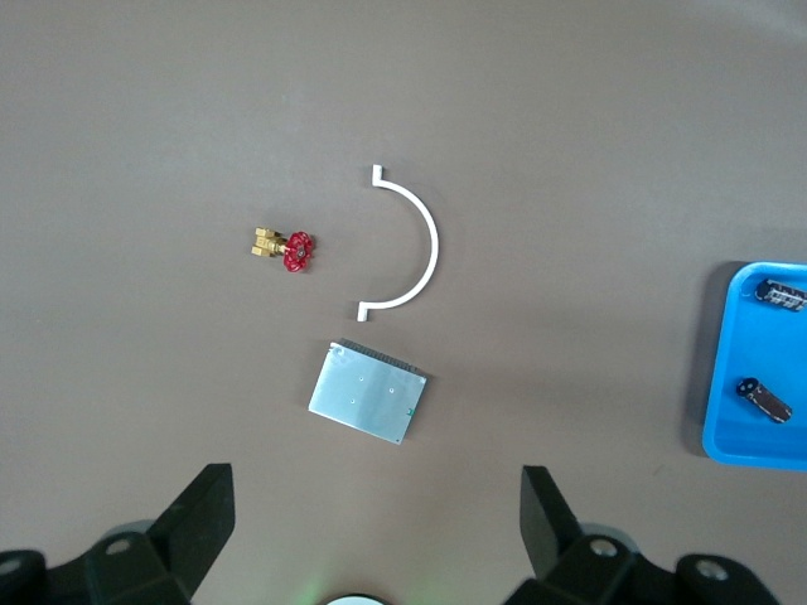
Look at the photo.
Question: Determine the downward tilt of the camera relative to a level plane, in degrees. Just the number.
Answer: 81

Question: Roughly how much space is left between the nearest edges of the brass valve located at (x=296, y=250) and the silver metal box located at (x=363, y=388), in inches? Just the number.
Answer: 4.0

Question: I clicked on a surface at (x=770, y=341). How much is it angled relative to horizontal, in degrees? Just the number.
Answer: 1

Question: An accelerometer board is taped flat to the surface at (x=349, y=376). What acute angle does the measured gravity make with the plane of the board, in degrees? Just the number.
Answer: 90

